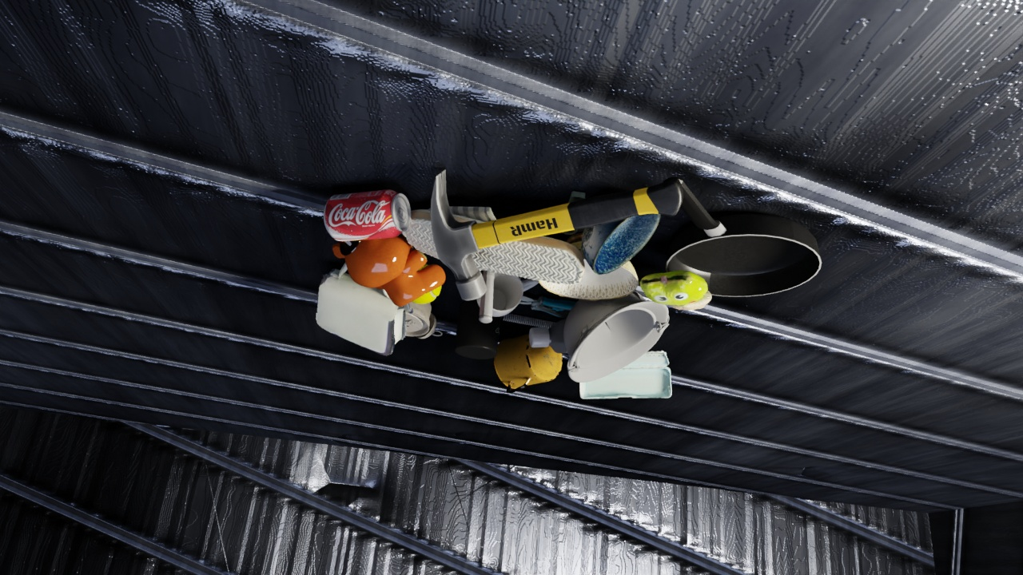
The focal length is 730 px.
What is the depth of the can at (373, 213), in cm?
98.5
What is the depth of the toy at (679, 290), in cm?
105.2
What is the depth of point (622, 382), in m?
1.515
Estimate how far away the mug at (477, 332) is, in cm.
136.0
